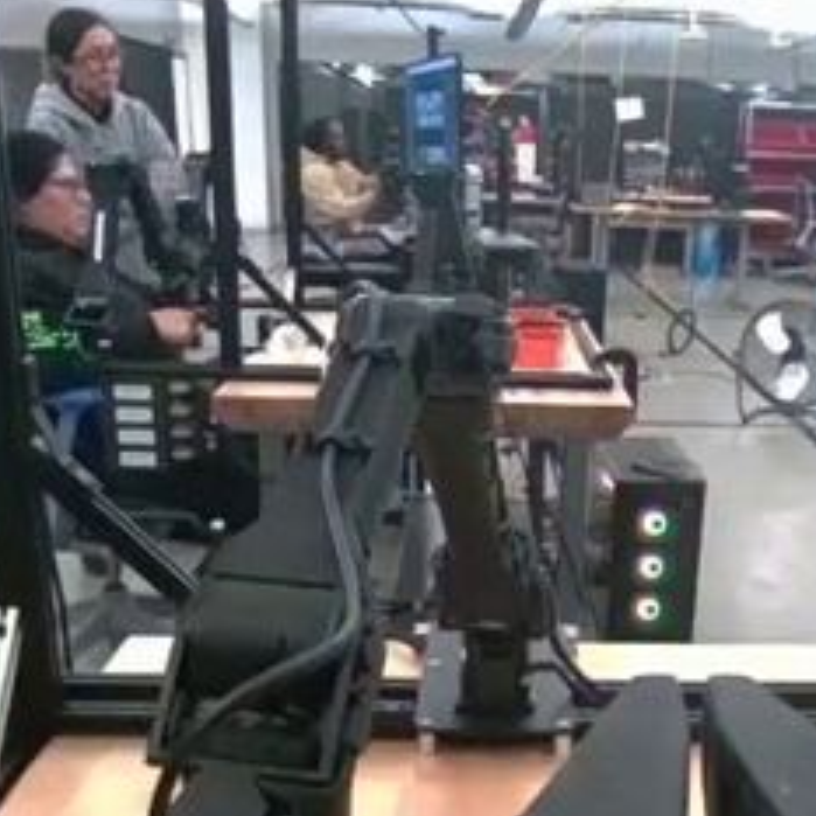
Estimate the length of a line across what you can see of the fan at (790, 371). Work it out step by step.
Actual span: about 54.7 cm
Endpoints: (779, 302), (797, 412)
Span in the image = sqrt((797 - 779)^2 + (412 - 302)^2) = 111 px
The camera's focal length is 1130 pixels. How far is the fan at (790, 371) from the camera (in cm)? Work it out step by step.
Distance = focal length * actual span / span in the image = 1130 * 54.7 / 111 = 556.9 cm
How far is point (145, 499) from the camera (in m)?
2.388
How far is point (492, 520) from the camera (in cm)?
77.1
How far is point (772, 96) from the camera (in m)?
5.102
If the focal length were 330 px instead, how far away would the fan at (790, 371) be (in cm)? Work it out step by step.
Distance = focal length * actual span / span in the image = 330 * 54.7 / 111 = 162.6 cm
